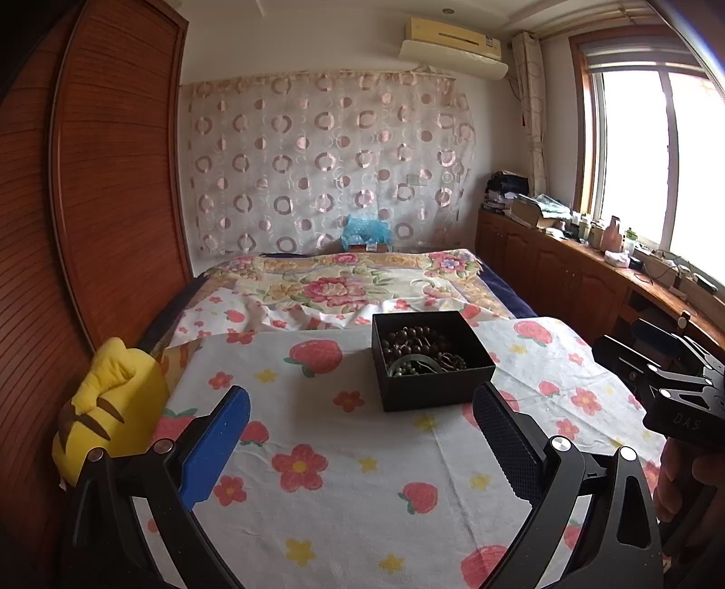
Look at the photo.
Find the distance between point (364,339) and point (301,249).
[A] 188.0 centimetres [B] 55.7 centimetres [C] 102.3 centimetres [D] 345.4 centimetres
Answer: A
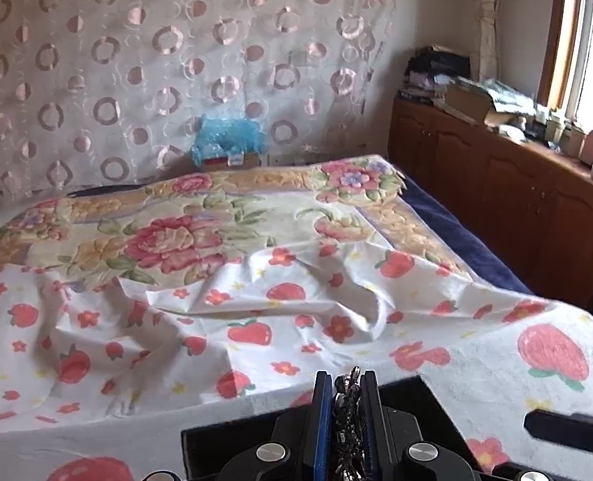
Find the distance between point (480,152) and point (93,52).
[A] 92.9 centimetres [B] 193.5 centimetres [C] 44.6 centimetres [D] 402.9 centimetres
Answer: B
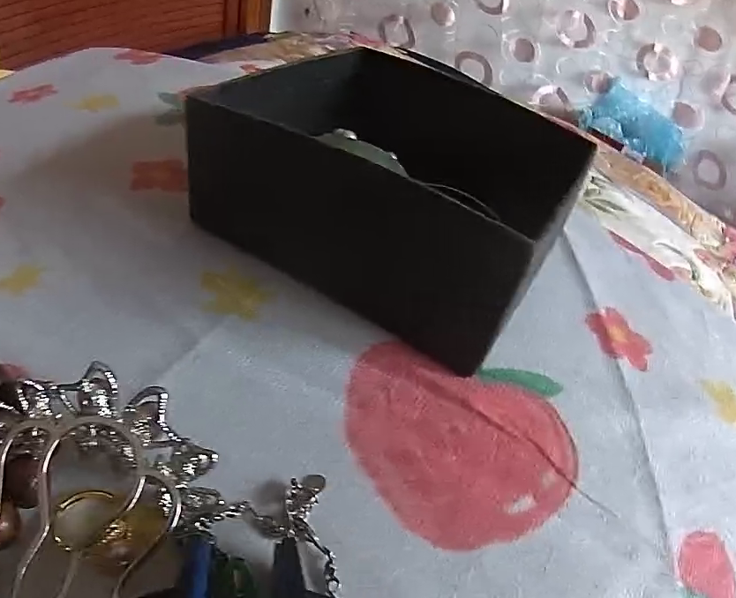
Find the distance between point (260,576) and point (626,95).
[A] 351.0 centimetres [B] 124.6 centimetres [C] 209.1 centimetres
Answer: C
